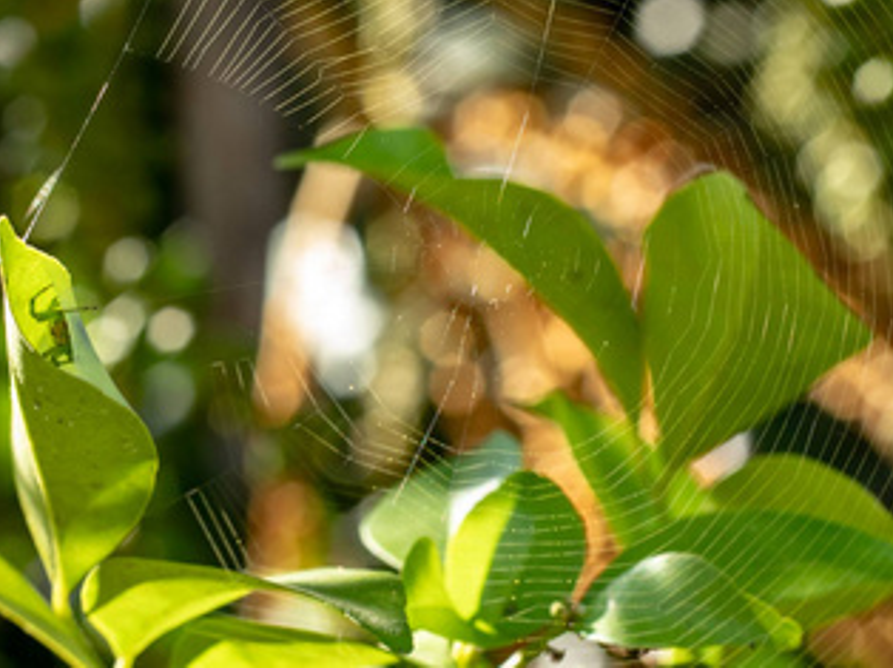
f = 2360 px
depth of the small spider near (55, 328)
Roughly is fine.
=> 0.41 m.
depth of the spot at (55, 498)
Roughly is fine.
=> 0.42 m.
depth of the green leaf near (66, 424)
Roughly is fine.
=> 0.40 m.
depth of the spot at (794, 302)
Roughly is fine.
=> 0.49 m.
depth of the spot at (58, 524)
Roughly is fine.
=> 0.42 m.
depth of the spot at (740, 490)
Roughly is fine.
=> 0.51 m.
